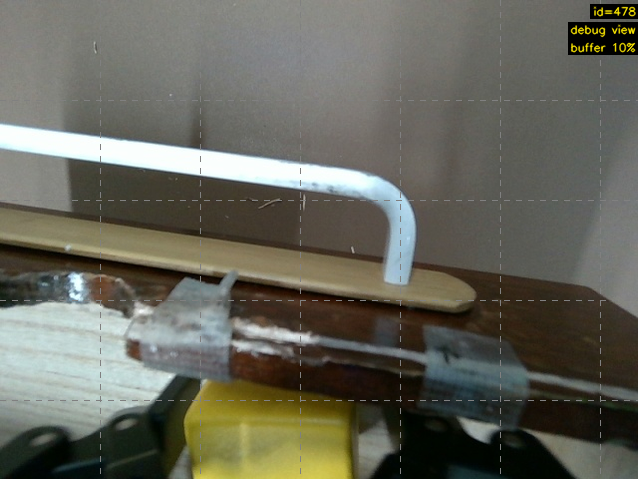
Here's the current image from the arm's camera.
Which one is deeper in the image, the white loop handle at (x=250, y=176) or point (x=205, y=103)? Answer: Point (x=205, y=103) is the more distant one.
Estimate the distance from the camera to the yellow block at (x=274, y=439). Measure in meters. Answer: The camera is 0.112 metres from the yellow block at (x=274, y=439).
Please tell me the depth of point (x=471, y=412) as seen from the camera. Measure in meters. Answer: Estimated at 0.079 metres.
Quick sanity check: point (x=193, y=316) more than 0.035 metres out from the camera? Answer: yes
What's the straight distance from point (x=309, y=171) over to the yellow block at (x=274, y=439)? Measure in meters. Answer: They're about 0.078 metres apart.
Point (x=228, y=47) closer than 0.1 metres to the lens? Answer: no
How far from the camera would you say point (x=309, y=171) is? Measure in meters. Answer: Point (x=309, y=171) sits about 0.107 metres away.
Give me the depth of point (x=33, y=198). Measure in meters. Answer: The depth is 0.285 metres.
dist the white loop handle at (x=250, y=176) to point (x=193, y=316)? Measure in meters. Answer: roughly 0.043 metres
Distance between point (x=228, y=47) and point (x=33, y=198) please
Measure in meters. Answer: Straight line: 0.186 metres.
